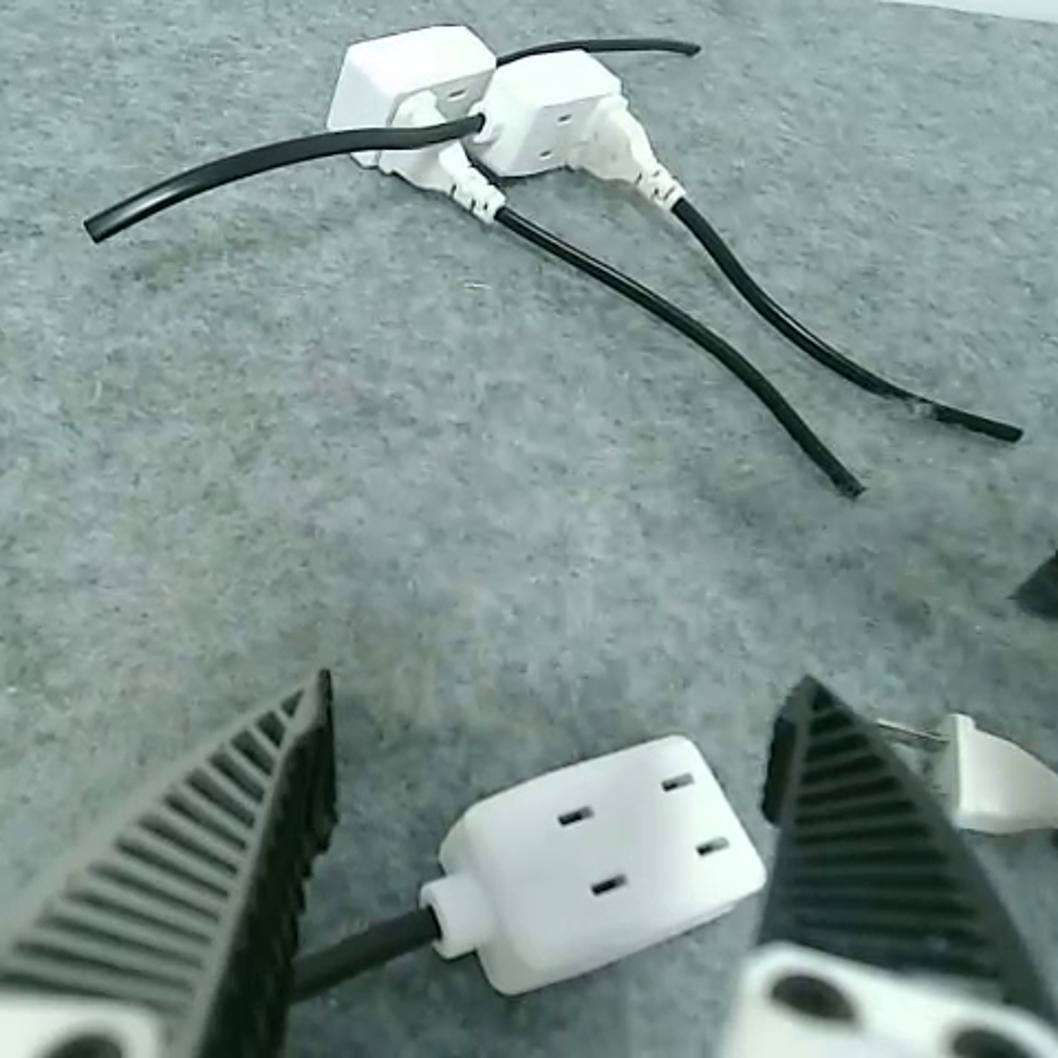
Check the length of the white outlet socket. 5.6 centimeters
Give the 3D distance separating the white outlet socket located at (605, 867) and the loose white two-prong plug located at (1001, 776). 10.2 centimeters
